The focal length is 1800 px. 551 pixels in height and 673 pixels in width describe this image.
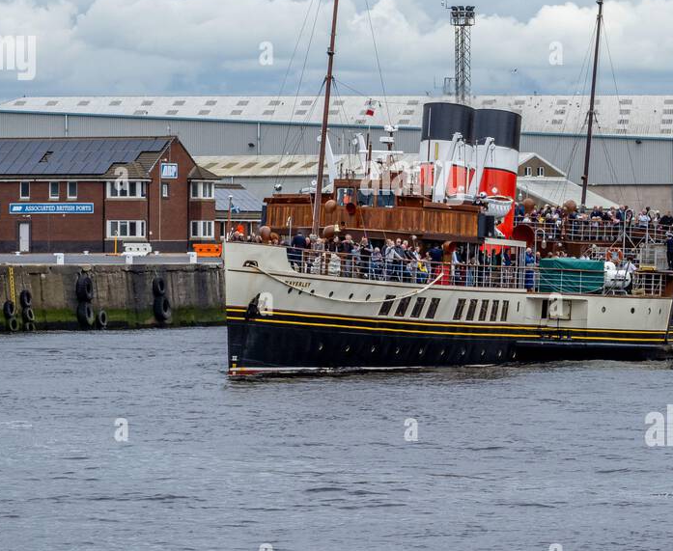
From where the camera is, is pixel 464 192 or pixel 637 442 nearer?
pixel 637 442

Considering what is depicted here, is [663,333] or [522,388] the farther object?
[663,333]

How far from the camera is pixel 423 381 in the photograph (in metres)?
55.7

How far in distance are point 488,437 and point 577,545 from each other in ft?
43.4

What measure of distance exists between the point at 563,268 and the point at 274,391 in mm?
16089

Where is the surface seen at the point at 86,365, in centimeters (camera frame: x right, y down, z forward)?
(-863, 309, 6281)

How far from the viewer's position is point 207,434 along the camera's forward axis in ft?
143

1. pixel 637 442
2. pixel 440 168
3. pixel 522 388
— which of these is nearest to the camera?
pixel 637 442

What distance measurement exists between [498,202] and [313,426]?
71.6ft

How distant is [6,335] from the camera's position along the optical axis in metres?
79.7

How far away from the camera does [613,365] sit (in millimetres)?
64628

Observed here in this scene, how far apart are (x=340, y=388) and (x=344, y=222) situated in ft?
25.7

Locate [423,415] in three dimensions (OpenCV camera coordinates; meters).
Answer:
(2.27, 3.65, 47.10)

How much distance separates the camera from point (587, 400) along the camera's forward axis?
2032 inches

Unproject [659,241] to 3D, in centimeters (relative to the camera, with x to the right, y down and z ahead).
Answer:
(1236, -129, 6847)

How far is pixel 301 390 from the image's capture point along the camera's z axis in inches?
2063

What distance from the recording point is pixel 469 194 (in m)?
65.9

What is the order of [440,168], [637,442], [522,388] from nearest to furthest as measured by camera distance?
[637,442] < [522,388] < [440,168]

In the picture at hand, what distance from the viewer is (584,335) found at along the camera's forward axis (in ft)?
211

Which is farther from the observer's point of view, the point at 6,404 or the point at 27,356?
the point at 27,356

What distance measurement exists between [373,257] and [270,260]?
379cm

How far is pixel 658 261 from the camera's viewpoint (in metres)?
67.9

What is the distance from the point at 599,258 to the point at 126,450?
31.0 m
